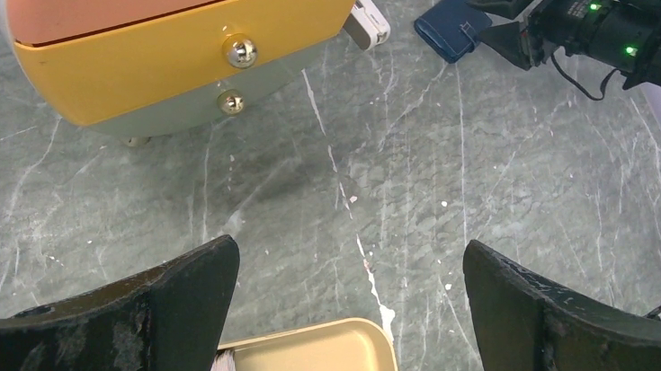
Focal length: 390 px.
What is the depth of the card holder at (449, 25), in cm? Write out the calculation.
Physical span ≈ 7.6 cm
Opposite edges: (435, 6), (474, 48)
Span in pixels = √((474 − 435)² + (48 − 6)²) = 57 px
Distance = focal length × physical span / span in pixels = 390 × 7.6 / 57 = 52.0 cm
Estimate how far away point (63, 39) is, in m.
0.187
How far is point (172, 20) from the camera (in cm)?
21.2
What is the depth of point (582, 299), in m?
0.088
